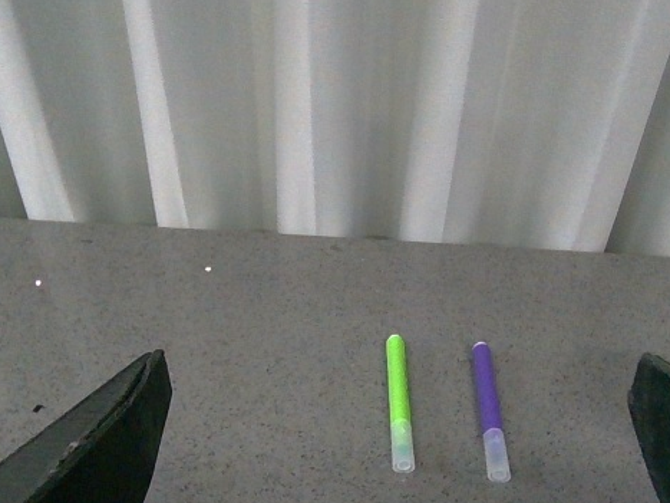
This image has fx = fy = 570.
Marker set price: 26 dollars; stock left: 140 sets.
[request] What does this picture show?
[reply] A green marker and a purple marker lie on a speckled grey surface between two dark gripper fingers, with a pale curtain behind.
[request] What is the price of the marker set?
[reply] 26 dollars
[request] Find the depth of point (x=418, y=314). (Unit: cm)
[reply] 55.3 cm
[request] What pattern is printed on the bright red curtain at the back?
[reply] The curtain isn't red; it's a plain whitish grey with no printed pattern.
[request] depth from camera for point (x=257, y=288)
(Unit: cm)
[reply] 58.1 cm
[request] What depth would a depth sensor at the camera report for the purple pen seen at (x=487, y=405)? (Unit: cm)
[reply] 44.5 cm
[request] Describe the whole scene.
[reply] Two slim markers, one bright green and one purple, lie side by side on a grey speckled surface with their translucent ends toward the camera. A pale, pleated curtain hangs across the background. Dark gripper fingers reach in from the left and right edges.
